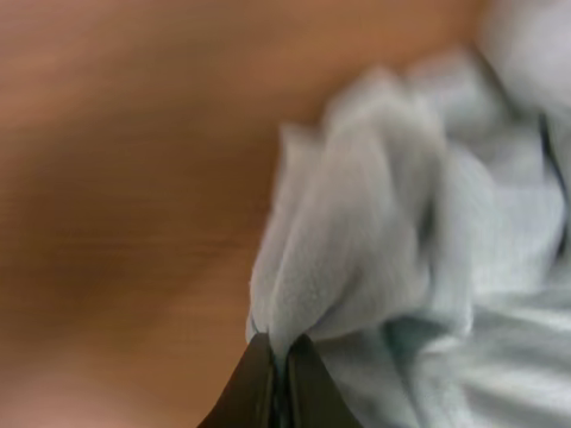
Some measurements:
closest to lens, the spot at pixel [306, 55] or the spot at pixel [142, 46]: the spot at pixel [306, 55]
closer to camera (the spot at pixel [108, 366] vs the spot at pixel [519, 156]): the spot at pixel [519, 156]
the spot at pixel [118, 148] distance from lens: 10 inches
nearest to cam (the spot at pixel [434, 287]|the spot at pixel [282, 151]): the spot at pixel [434, 287]
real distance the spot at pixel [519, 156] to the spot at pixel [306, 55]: 5 inches
